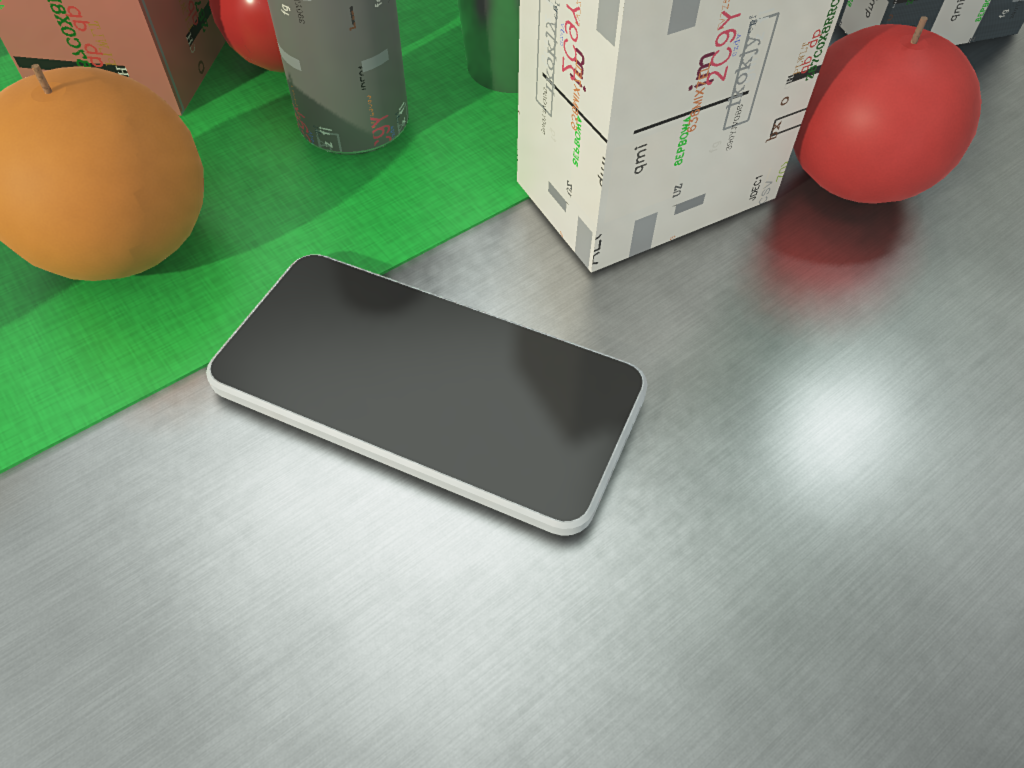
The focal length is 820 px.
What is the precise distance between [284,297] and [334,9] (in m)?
0.12

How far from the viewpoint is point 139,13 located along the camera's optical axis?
36.0 cm

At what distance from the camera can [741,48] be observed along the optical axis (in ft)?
0.94

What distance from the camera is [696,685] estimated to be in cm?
24.7

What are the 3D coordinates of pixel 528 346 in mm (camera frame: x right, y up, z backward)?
(6, 14, -310)

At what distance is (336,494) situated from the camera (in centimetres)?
28.4

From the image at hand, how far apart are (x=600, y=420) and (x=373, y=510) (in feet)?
0.28

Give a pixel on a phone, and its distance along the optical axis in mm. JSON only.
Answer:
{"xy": [435, 390], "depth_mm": 298}

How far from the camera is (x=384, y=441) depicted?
0.28 m

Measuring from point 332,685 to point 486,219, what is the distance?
0.20m

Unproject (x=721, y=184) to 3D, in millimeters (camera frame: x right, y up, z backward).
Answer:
(87, 83, -342)

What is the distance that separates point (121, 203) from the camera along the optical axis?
29.3 centimetres

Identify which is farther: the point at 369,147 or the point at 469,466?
the point at 369,147

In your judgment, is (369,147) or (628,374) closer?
(628,374)

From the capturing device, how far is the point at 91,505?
281 millimetres

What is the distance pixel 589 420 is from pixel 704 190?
11.7 centimetres

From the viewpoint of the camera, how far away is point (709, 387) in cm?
31.2

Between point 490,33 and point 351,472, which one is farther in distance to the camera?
point 490,33
